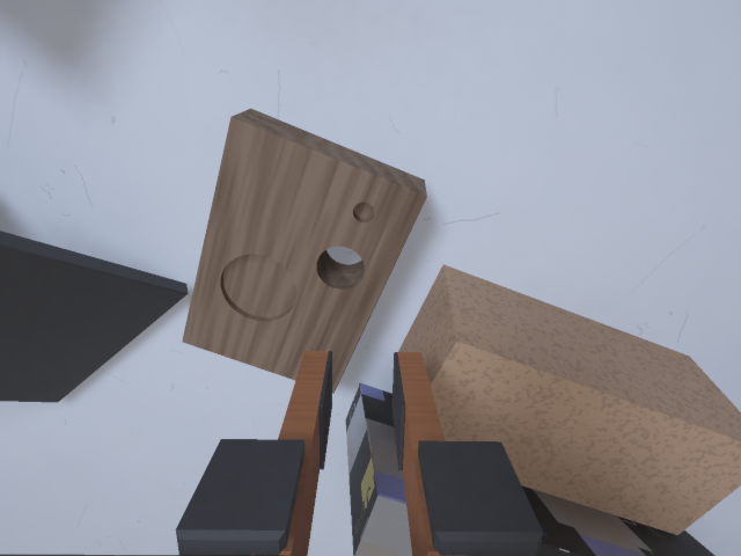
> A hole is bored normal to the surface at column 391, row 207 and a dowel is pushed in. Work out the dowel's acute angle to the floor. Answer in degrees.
90
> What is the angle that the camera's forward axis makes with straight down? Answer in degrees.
29
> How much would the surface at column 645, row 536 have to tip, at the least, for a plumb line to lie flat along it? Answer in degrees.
24
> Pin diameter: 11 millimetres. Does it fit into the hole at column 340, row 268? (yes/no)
Yes.
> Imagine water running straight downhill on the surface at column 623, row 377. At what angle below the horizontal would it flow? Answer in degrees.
90
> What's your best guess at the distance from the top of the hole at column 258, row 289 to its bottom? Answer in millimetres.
3
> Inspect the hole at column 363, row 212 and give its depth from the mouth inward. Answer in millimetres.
5
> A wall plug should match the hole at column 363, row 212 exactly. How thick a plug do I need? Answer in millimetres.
8
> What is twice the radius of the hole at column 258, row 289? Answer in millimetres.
33
